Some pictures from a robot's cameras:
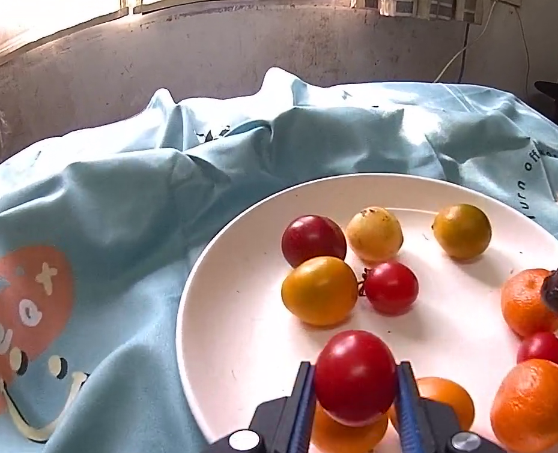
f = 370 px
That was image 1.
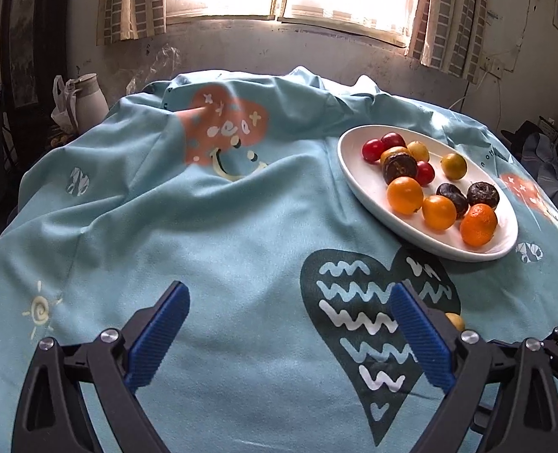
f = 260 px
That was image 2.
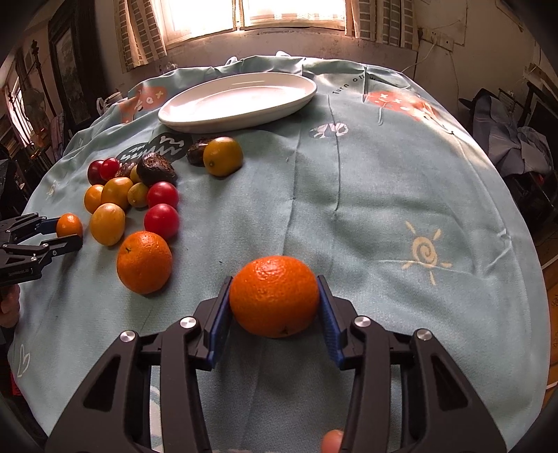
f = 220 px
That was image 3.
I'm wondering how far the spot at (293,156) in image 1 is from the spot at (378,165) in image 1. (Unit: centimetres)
I'd say 7.2 centimeters.
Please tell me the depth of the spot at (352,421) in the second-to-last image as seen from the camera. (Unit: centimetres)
Estimated at 12.2 centimeters.
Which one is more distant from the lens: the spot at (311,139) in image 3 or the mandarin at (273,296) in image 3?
The spot at (311,139) in image 3, I'd say.
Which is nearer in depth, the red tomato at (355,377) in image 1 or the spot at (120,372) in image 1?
Looks like the red tomato at (355,377) in image 1.
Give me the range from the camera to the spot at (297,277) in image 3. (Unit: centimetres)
About 9.3 centimeters from the camera.
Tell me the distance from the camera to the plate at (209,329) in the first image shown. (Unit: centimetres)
Somewhere near 19.0 centimeters.
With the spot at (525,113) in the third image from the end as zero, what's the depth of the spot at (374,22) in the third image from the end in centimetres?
It's 44.5 centimeters deeper.
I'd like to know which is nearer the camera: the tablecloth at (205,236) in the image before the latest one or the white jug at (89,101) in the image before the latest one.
The tablecloth, I think.
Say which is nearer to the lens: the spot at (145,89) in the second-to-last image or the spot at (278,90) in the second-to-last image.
The spot at (278,90) in the second-to-last image.
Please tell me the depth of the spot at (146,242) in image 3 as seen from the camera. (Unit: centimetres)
That's 12.1 centimeters.
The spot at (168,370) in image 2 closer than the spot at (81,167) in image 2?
yes
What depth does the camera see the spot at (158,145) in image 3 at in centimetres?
Maybe 23.9 centimeters.
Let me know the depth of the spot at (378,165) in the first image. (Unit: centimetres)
Looks like 30.0 centimeters.
